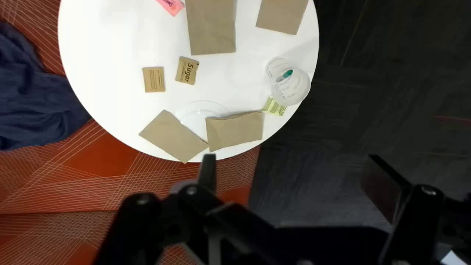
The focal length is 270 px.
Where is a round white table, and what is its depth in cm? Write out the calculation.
Location: (117, 55)
Endpoints: (69, 81), (311, 81)
Apparent size = 311 - 69 = 242 px
Real size ≈ 56.6 cm
Distance from the camera = focal length × real size / apparent size = 270 × 56.6 / 242 = 63.1 cm
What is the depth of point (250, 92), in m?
0.720
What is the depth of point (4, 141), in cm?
91.8
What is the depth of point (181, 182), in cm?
120.8
